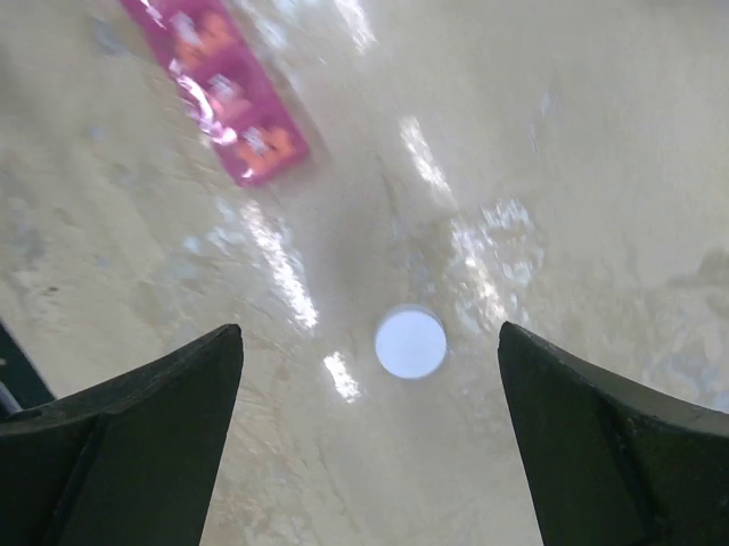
Check: the spot at pixel x=112, y=444 nearer than 11 centimeters to camera? -> Yes.
Check: the spot at pixel x=516, y=156 nearer than 14 centimeters to camera? -> No.
Check: the spot at pixel x=214, y=414 nearer than 5 centimeters to camera? -> No.
Check: the spot at pixel x=223, y=209 nearer than 10 centimeters to camera? -> No.
Check: the spot at pixel x=485, y=497 nearer than 44 centimeters to camera? -> Yes.
